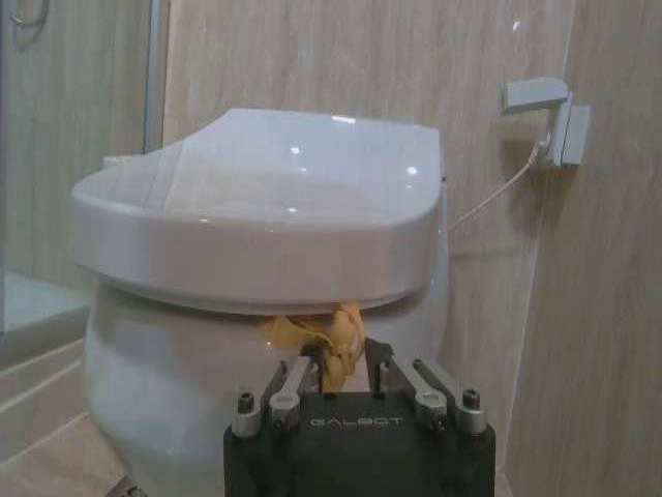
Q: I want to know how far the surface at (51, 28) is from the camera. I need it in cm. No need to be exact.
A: 102 centimetres.
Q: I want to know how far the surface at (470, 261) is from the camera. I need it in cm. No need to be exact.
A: 78 centimetres.
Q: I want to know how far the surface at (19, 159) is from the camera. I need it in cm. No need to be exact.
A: 106 centimetres.
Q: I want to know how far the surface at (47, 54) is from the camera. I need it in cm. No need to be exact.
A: 103 centimetres.
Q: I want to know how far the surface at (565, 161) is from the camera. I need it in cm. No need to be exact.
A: 63 centimetres.
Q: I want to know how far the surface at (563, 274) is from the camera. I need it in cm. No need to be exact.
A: 59 centimetres.
